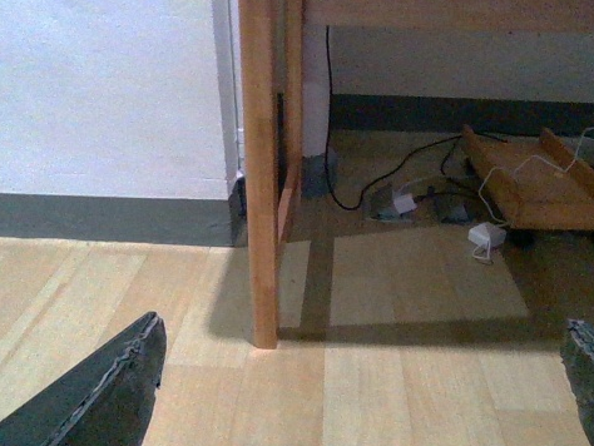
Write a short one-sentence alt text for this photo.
Cables and adapters lie on a wooden floor beneath a wooden desk.
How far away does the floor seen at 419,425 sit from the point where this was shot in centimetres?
66.7 cm
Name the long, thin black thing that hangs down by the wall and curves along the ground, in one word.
Cable
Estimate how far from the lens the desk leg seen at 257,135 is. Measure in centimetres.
63.0 cm
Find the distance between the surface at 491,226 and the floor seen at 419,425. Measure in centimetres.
54.5 cm
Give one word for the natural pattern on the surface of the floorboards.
Woodgrain
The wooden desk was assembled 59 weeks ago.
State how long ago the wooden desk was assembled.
59 weeks ago
